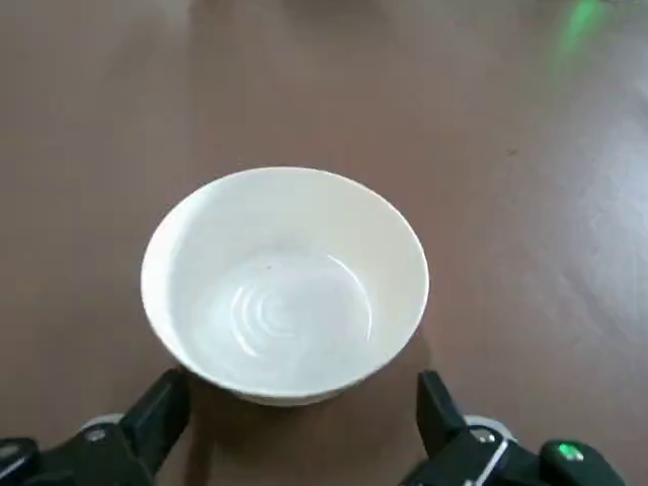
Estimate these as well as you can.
1. Point the gripper at the bowl located at [285, 277]: going by the camera picture, up or down?
[A] down [B] up
B
2. Tell me whether the bowl located at [285, 277] is left or right of the end effector.
[A] right [B] left
B
3. How far forward along the approach axis does the bowl located at [285, 277] sit relative to the gripper's fingertips?
[A] 0.085 m [B] 0.044 m
B
